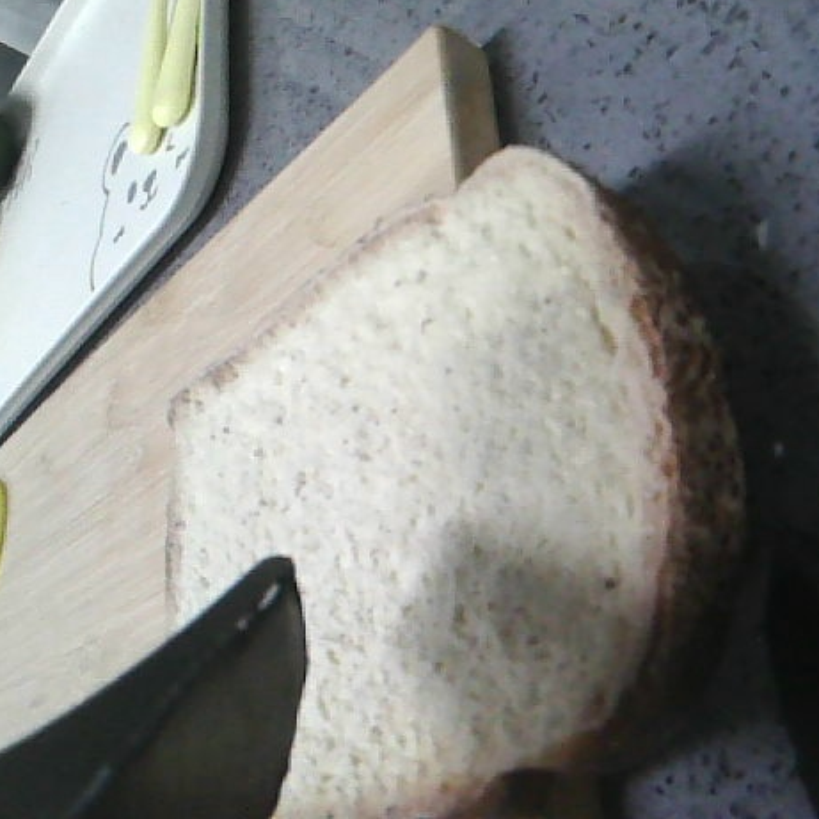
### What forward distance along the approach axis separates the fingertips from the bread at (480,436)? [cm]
2.6

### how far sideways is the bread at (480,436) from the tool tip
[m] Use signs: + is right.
-0.010

